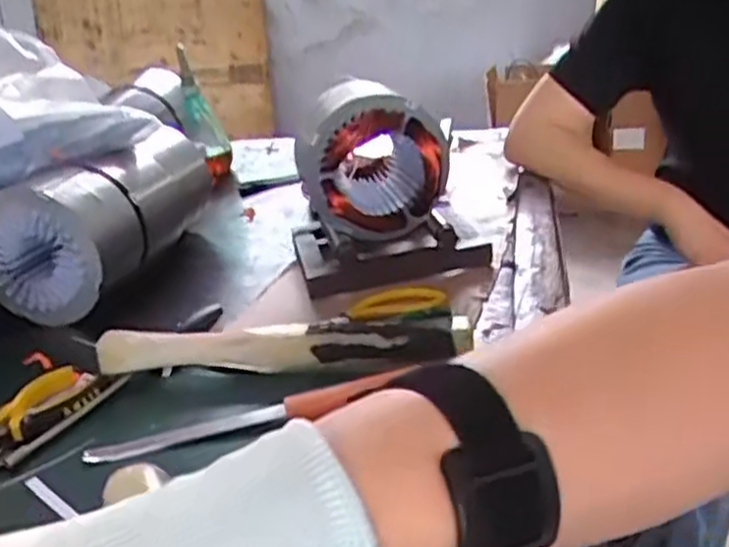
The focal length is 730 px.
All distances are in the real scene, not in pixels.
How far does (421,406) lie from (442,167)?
0.643 meters

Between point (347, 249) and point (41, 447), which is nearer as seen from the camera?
point (41, 447)

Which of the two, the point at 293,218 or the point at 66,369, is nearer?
the point at 66,369

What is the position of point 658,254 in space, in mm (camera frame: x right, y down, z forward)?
(495, -32, 1236)

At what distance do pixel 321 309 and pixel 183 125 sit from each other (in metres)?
0.654

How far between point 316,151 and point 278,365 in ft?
0.877

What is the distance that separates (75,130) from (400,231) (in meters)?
0.408

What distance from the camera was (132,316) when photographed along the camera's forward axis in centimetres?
93.1

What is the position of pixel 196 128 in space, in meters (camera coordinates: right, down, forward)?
(-0.299, -0.257, 1.304)

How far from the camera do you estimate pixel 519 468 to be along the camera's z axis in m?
0.203

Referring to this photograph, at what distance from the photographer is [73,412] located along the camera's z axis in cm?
61.3

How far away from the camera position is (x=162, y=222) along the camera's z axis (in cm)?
90.2

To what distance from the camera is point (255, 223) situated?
3.653 ft

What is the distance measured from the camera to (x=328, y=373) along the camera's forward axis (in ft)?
2.103

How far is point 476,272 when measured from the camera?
0.814m

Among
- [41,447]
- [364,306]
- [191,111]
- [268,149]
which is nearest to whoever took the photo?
[41,447]

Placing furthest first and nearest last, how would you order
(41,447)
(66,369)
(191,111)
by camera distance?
(191,111), (66,369), (41,447)

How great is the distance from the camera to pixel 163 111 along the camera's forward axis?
125.8 centimetres

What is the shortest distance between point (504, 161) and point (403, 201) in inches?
17.58

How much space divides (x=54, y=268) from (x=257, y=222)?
1.265 ft

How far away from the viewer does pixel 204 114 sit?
129.2cm

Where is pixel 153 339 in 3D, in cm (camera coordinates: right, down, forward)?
(-18.7, 5.9, 65.1)

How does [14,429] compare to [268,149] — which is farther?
[268,149]
